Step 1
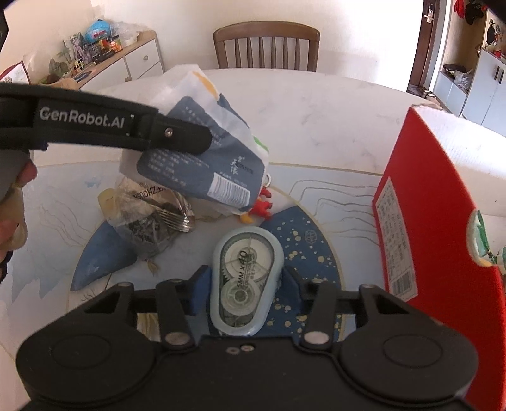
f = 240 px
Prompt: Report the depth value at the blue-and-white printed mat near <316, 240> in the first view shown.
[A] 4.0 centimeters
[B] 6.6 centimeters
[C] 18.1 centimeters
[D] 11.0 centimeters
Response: C

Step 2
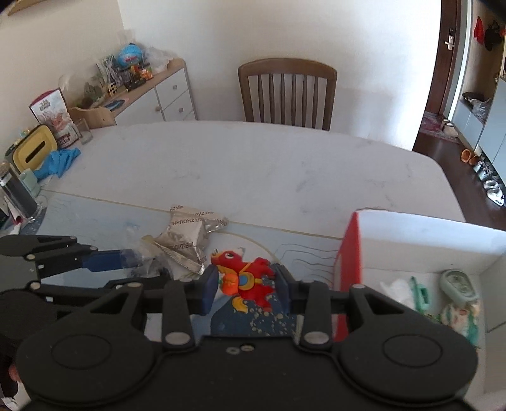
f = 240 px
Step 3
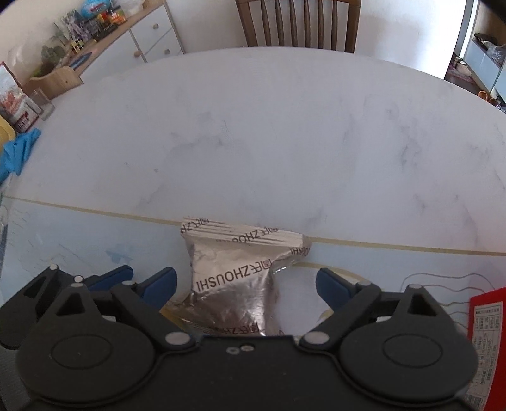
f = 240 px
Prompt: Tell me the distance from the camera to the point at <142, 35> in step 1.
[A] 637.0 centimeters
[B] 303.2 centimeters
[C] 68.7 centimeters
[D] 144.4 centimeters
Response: C

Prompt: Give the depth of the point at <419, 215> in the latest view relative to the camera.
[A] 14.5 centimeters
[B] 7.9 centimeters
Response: A

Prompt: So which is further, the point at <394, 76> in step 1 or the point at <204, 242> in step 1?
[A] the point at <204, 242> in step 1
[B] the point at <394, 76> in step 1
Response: B

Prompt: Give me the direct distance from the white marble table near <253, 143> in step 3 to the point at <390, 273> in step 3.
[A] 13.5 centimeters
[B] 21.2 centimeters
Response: A

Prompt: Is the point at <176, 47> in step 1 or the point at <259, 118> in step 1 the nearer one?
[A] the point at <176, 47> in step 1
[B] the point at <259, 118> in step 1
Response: B

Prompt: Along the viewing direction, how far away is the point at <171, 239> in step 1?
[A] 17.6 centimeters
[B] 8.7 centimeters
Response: A

